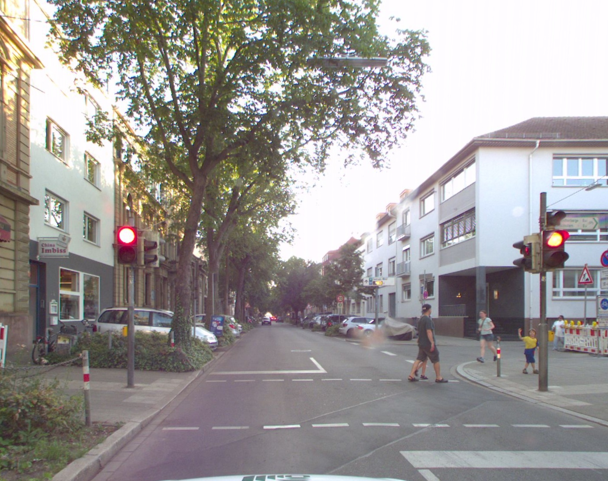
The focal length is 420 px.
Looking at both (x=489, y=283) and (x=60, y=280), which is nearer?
(x=60, y=280)

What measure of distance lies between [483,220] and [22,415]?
23.7 metres

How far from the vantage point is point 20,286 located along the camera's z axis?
510 inches

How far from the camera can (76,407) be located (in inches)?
174

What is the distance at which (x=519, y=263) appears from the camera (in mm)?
9219

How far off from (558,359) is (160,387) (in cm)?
1225

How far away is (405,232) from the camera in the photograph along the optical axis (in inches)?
1380

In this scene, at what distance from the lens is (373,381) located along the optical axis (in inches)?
366

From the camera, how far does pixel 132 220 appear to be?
27.8 feet

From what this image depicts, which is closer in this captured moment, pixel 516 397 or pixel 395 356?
pixel 516 397

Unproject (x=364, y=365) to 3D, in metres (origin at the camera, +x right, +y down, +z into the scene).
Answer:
(1.77, 3.67, 12.20)

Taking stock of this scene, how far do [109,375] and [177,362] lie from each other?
69.2 inches

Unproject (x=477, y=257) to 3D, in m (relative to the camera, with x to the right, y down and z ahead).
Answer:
(9.44, 1.06, 24.10)

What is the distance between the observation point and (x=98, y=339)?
37.2 feet

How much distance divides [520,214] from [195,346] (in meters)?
19.7

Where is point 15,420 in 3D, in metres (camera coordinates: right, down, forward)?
(-3.28, 1.99, 4.22)

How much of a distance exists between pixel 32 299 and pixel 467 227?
2596 centimetres

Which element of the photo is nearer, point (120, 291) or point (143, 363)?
point (143, 363)

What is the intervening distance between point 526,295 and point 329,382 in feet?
60.6

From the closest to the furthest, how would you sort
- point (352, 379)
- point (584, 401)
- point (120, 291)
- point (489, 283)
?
point (584, 401) < point (352, 379) < point (120, 291) < point (489, 283)

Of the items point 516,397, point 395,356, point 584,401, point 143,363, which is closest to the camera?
point 584,401

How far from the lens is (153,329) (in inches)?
567

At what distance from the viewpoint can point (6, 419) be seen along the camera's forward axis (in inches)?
163
